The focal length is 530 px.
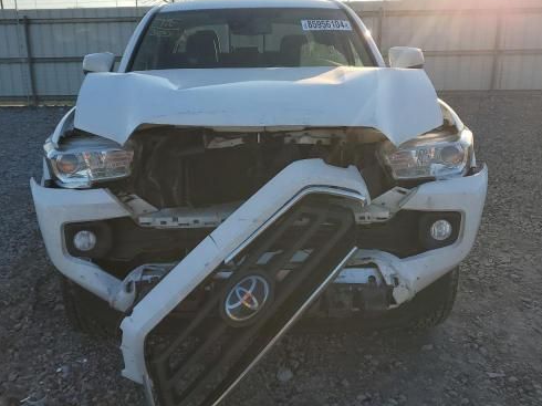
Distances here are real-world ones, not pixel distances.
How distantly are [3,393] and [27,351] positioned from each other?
36 cm

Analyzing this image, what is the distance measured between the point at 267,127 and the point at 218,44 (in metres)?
1.79

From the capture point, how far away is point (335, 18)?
385 cm

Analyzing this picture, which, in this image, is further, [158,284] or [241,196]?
[241,196]

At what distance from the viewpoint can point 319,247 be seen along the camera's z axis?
79.8 inches

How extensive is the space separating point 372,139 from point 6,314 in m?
2.32

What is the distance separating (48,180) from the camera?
2.30m

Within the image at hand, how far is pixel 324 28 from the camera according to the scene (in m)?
3.72

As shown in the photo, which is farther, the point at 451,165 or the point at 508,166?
the point at 508,166

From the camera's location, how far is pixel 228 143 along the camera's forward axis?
2.33 m

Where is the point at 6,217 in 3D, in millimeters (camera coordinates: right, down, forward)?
(-2460, 134, 4752)

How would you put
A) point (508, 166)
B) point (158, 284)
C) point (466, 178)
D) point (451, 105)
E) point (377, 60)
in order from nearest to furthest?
1. point (158, 284)
2. point (466, 178)
3. point (377, 60)
4. point (508, 166)
5. point (451, 105)

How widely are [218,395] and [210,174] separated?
0.97m

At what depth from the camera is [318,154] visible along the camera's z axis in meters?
2.38

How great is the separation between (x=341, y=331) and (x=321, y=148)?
86cm

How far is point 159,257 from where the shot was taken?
2.30 m

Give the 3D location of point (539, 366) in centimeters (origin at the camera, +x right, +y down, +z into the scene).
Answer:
(129, 79, 263)

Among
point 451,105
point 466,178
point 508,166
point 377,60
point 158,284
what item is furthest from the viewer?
point 451,105

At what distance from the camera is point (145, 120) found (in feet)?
6.87

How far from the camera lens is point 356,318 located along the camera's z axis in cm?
236

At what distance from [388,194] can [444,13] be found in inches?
539

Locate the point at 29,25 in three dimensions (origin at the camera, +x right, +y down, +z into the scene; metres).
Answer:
(-6.49, -4.75, 13.70)
